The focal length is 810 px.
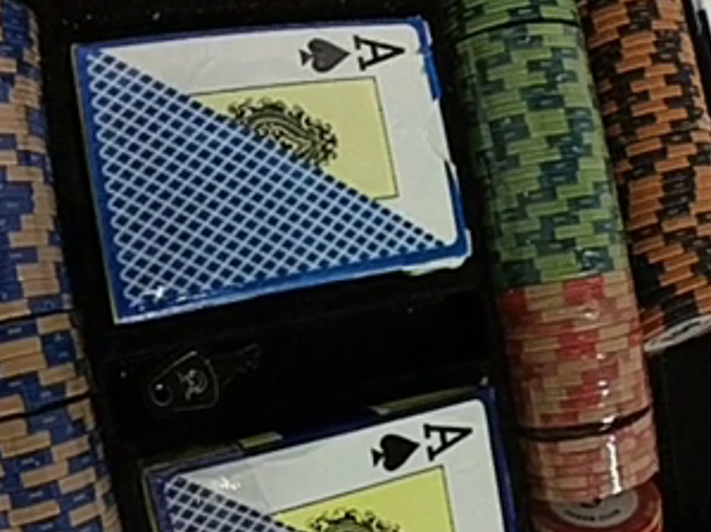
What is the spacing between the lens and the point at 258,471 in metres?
0.179

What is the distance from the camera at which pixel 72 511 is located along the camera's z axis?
0.483 feet

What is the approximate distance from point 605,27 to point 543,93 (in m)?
0.041

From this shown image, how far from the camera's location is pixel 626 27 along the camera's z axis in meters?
0.217

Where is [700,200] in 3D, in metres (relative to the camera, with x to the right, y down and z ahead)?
(0.097, -0.020, 0.215)

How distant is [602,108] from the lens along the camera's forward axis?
22.2cm

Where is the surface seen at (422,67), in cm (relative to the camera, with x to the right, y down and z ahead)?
(1.7, -5.2, 20.6)

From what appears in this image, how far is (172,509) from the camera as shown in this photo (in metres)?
0.171

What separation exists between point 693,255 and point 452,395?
3.16 inches

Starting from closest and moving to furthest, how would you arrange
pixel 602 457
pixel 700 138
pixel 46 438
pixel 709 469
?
pixel 46 438
pixel 602 457
pixel 700 138
pixel 709 469

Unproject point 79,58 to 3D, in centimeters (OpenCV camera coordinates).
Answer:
(-6.2, -4.8, 17.3)

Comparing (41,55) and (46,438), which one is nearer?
(46,438)

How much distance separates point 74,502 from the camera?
0.148 metres

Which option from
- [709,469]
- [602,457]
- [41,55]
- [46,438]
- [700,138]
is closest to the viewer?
[46,438]

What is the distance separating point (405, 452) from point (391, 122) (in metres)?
0.082

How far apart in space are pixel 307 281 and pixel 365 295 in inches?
0.82

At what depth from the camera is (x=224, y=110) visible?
0.606 feet

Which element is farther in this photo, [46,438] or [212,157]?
[212,157]

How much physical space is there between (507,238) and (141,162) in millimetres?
92

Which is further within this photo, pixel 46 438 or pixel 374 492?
pixel 374 492

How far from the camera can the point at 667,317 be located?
0.715 ft

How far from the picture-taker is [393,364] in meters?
0.207

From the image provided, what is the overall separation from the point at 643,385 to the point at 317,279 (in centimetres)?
9.0
